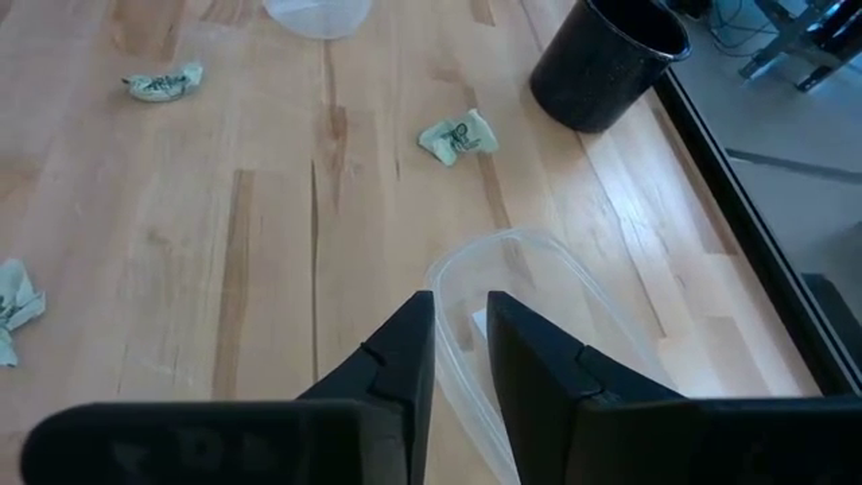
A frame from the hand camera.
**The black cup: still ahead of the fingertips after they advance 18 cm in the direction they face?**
yes

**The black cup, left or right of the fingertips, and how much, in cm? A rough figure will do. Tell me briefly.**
Roughly 13 cm to the right for the black cup.

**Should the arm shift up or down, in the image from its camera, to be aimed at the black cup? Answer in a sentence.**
Go up to aim at the black cup.

